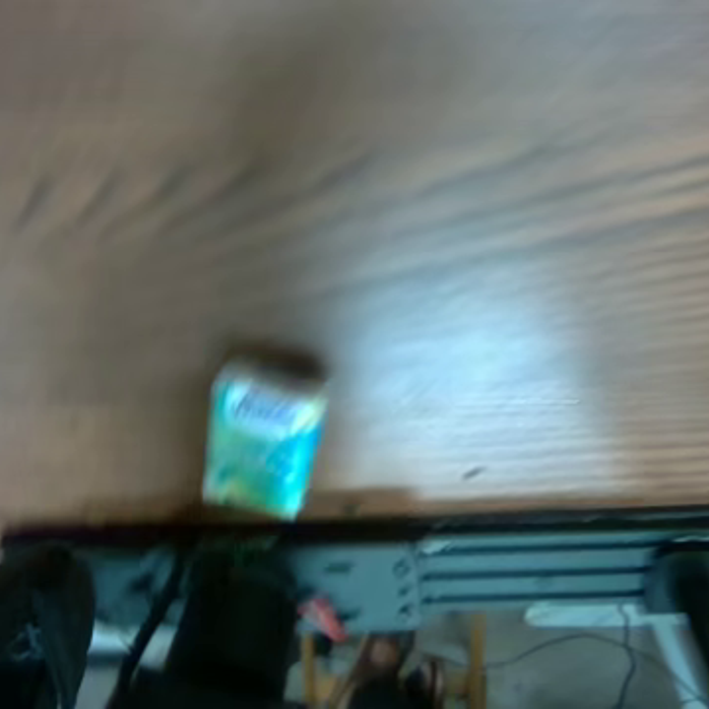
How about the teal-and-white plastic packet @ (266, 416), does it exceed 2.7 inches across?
No
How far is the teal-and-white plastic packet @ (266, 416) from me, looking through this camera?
About 12.0 inches
